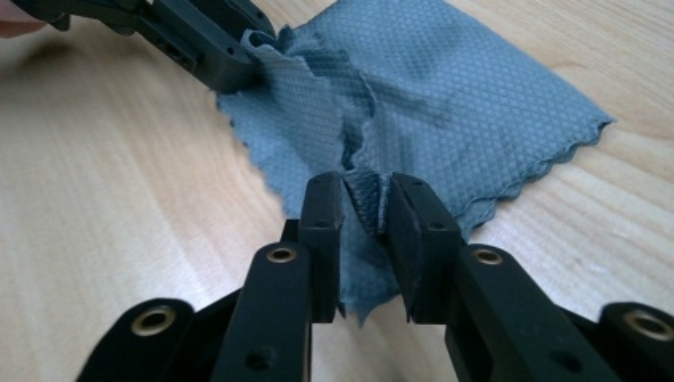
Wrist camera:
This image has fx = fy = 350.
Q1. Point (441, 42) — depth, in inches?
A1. 5.5 inches.

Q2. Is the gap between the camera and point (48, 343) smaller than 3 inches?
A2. No.

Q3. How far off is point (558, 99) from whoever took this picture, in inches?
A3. 4.8 inches.

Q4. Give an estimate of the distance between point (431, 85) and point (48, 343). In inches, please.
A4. 6.7 inches.

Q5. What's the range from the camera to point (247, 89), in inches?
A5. 5.6 inches.

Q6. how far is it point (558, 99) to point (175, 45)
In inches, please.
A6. 5.5 inches.

